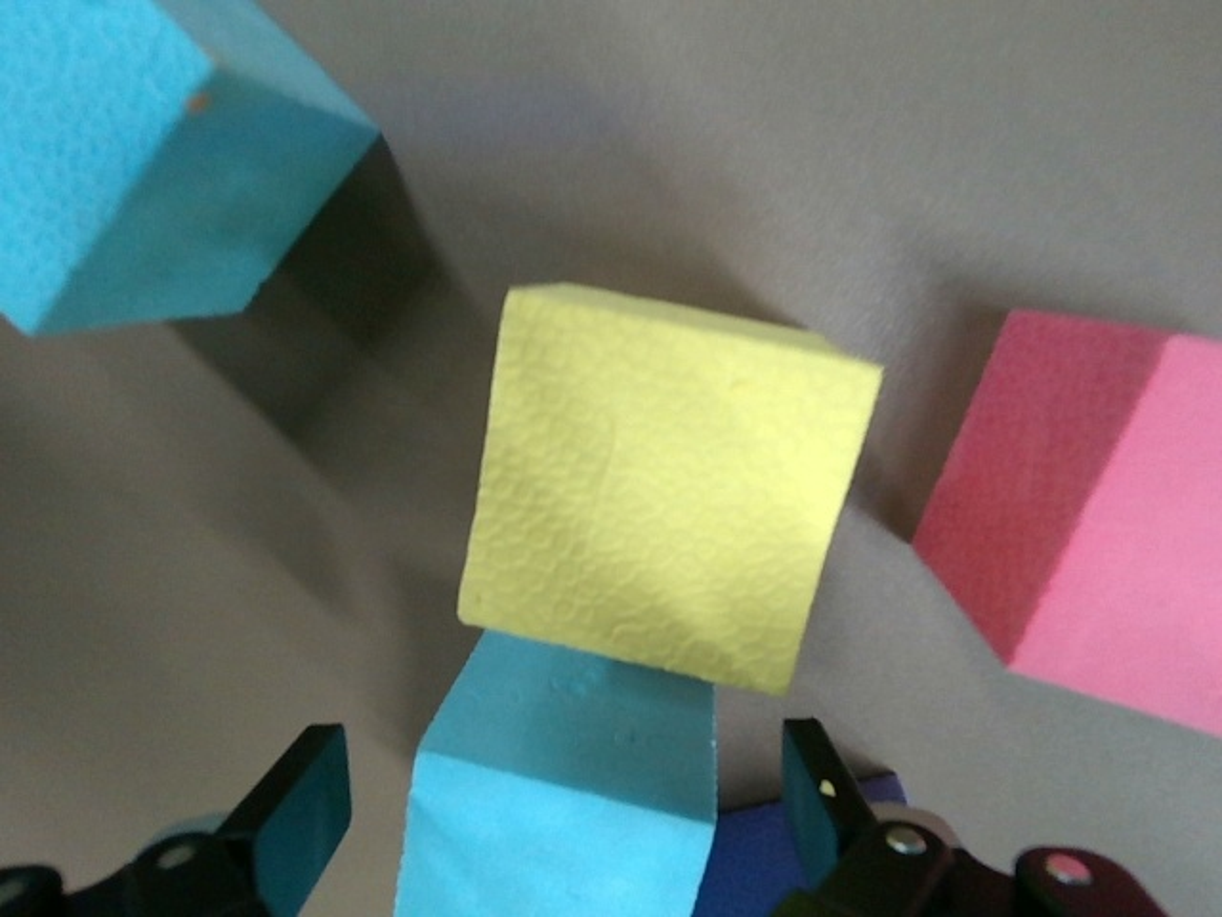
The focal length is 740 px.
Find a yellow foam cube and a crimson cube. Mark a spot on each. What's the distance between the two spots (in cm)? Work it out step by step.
Yellow foam cube: at (659, 480), depth ≈ 11.8 cm
Crimson cube: at (1070, 516), depth ≈ 12.2 cm
Difference across the image ≈ 6.9 cm
Depth difference = 12.2 - 11.8 = 0.4 cm
Straight-line distance = √(difference across the image² + depth difference²) = √(6.9² + 0.4²) = 6.9 cm
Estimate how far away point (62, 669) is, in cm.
21.4
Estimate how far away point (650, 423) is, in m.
0.116
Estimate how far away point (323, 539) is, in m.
0.195
